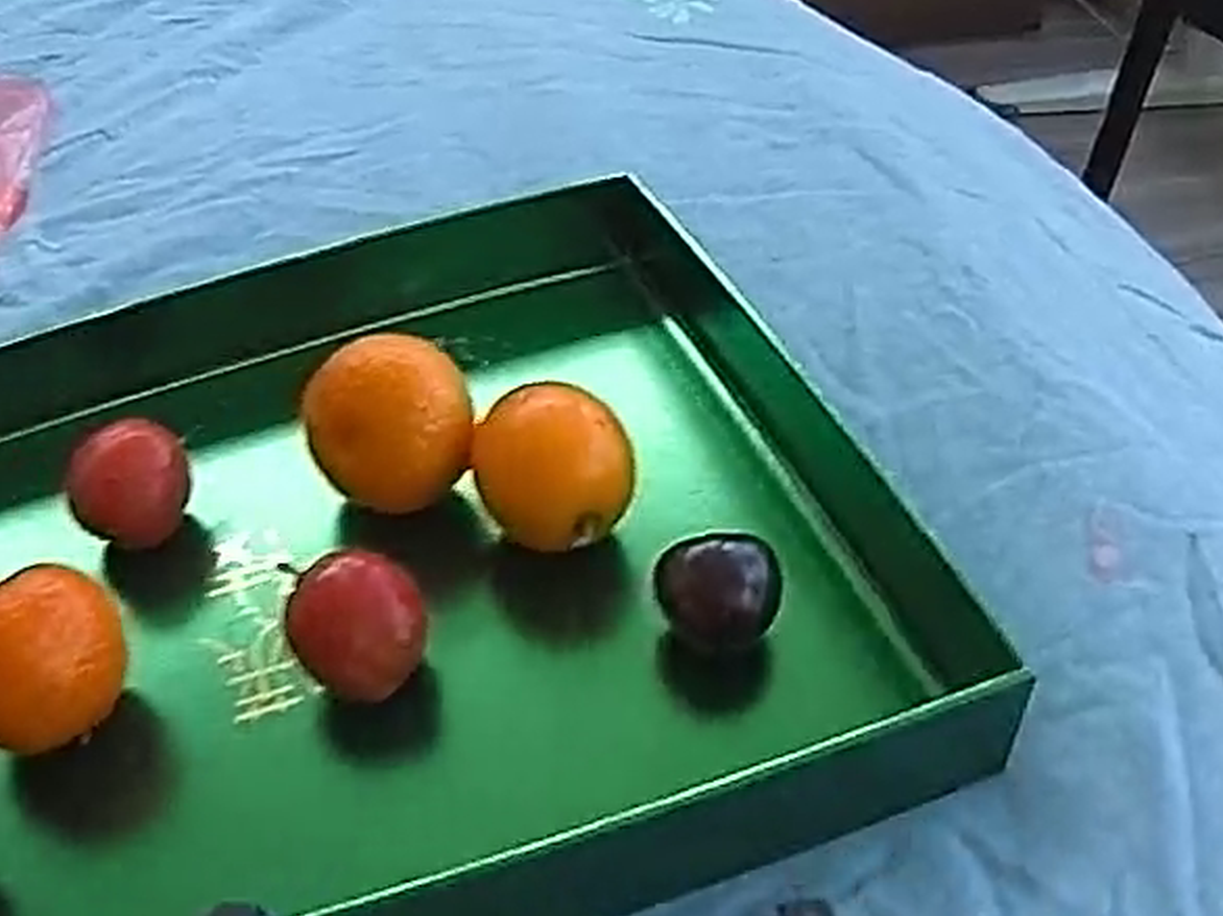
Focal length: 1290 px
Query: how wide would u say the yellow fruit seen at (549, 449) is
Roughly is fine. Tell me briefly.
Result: About 38 millimeters, judging by the image.
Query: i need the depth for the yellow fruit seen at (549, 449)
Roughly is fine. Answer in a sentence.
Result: Its depth is about 297 millimeters.
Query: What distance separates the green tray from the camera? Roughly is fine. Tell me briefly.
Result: Roughly 276 millimeters.
